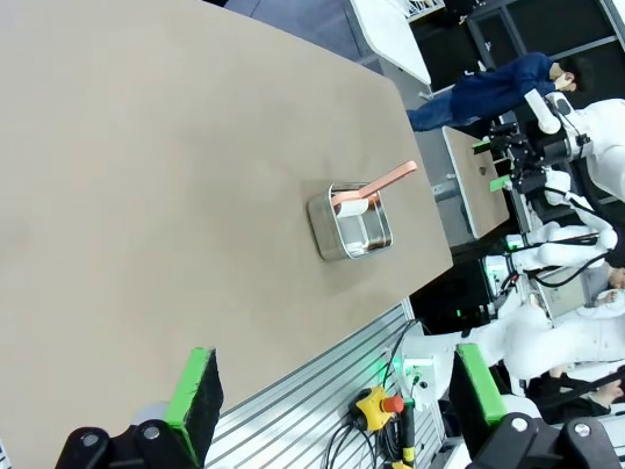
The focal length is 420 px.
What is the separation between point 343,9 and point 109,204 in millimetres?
3533

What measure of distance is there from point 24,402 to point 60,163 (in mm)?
233

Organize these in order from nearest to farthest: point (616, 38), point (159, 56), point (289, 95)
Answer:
1. point (159, 56)
2. point (289, 95)
3. point (616, 38)

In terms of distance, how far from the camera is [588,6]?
3.40 meters

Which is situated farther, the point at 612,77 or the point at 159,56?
the point at 612,77

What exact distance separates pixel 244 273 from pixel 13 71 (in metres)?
0.37

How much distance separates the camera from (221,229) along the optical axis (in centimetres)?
53.1

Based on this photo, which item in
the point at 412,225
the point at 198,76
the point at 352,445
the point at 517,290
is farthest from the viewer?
the point at 517,290

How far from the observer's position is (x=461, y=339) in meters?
1.03

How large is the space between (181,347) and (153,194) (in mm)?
175

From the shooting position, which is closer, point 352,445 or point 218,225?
point 218,225

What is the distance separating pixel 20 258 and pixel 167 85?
30.1cm

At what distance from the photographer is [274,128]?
67.8 centimetres

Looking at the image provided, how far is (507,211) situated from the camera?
107.59 inches

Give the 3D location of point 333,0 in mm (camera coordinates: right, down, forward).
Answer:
(165, -1979, 3198)

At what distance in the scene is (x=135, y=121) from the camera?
1.513ft

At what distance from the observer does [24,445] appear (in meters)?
0.27

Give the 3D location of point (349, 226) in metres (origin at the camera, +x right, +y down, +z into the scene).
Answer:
(0.067, -0.014, 0.776)

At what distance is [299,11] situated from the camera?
104.31 inches

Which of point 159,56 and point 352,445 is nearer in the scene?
point 159,56

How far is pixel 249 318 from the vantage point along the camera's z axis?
52.7cm

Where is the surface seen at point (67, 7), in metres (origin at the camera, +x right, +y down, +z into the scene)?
(-0.302, -0.277, 0.403)

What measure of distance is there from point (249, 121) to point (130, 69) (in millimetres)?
210
